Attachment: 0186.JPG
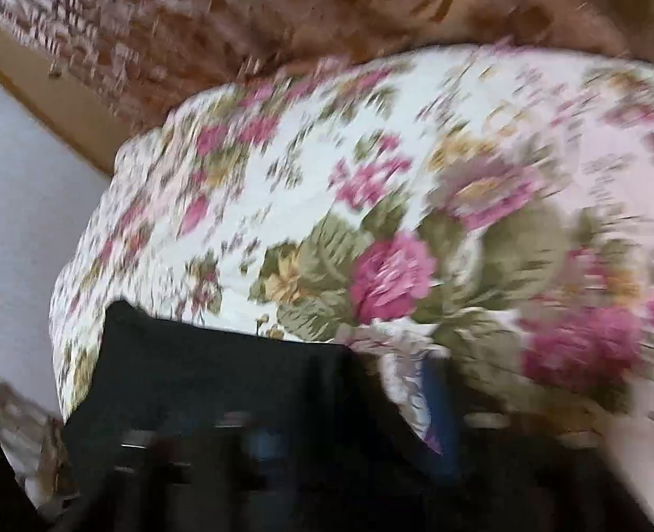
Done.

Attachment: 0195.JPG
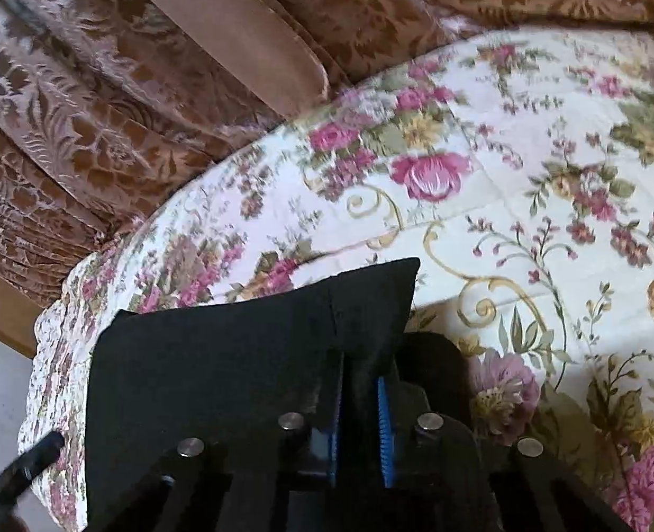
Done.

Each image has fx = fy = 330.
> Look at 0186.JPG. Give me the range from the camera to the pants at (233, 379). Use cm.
14.8 cm
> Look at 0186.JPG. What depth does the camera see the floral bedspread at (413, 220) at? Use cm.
17.3 cm
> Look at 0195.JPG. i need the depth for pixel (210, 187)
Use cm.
42.7 cm
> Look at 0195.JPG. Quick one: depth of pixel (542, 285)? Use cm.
15.2 cm
